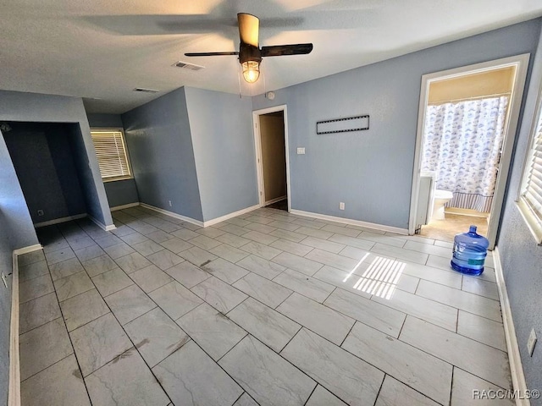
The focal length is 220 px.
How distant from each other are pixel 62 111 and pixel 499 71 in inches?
267

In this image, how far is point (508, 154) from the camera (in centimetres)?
228

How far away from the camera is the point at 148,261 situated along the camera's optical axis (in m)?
2.81

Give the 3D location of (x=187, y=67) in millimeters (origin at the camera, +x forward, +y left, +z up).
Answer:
(2633, 1007, 1641)

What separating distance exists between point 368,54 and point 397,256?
2.44 metres

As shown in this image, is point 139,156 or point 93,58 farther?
point 139,156

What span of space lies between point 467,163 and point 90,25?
16.5 feet

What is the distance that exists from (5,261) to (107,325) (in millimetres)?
1762

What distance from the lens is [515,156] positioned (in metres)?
2.20

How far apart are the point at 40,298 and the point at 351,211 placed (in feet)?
13.1

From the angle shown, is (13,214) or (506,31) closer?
(506,31)

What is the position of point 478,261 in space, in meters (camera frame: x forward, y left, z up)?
(2.18, -2.07, -0.59)

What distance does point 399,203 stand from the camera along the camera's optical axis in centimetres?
308

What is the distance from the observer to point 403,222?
10.2 feet

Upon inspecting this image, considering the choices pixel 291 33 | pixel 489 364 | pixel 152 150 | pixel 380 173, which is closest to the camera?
pixel 489 364

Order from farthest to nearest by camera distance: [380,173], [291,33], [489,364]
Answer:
[380,173]
[291,33]
[489,364]

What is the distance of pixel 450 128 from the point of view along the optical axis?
363 centimetres

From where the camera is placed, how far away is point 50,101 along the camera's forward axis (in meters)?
3.37

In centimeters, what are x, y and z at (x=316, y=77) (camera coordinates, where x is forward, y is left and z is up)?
(339, -71, 196)

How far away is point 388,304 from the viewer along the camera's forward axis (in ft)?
6.10

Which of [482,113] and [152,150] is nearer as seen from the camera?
[482,113]

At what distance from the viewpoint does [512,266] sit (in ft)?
5.59

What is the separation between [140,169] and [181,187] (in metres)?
2.02
